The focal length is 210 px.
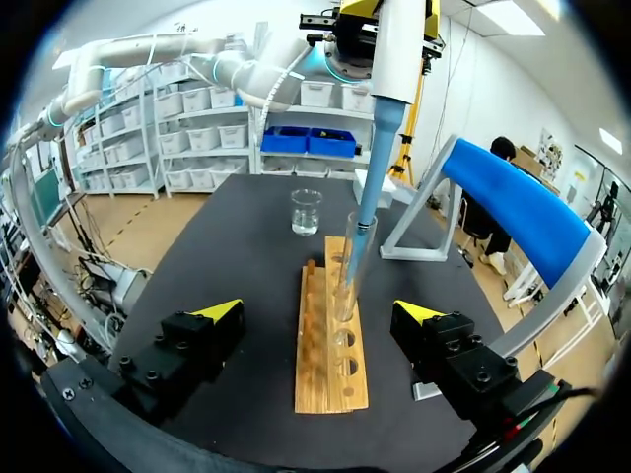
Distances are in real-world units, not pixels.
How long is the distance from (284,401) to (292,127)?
233.5 centimetres

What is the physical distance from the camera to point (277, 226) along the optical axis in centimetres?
47.5

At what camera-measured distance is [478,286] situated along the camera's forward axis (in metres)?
0.352

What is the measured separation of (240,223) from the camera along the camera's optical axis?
0.472 m

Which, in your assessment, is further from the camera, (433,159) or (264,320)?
(433,159)

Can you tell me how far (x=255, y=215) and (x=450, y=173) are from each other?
43.6 centimetres

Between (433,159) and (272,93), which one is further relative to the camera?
(433,159)

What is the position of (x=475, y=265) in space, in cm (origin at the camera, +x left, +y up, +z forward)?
(-148.5, -34.0, 155.6)

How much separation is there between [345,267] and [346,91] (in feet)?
5.750

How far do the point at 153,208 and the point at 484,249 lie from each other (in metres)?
3.739

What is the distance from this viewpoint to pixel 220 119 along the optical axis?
1.963 metres

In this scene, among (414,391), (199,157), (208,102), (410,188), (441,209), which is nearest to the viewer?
(414,391)

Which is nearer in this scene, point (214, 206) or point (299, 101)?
point (214, 206)

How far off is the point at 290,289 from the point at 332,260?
10.3cm

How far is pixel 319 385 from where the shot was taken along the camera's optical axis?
197 mm

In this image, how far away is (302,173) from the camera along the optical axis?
1904 mm

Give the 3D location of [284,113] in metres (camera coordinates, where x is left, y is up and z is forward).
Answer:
(0.395, 1.297, 2.046)

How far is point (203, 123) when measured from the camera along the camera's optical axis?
1.977 metres

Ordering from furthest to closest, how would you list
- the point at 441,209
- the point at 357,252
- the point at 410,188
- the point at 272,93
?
1. the point at 441,209
2. the point at 410,188
3. the point at 272,93
4. the point at 357,252

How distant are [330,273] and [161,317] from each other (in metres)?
0.287

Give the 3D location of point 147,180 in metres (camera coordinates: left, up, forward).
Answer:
(2.410, 0.687, 2.105)

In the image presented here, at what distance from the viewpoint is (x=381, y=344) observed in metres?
0.259

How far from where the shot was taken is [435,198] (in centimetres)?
250.5
